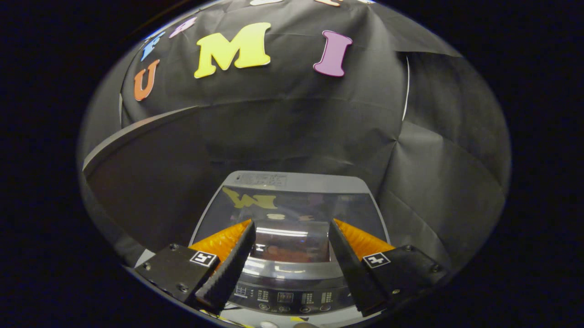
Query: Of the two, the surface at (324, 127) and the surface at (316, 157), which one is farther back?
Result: The surface at (316, 157)
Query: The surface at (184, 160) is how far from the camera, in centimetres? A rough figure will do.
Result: 24 cm
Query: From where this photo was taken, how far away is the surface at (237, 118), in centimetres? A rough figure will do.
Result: 60 cm
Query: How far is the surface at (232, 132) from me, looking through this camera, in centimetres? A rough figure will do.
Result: 64 cm
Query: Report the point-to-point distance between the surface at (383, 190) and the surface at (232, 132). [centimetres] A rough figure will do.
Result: 81 cm
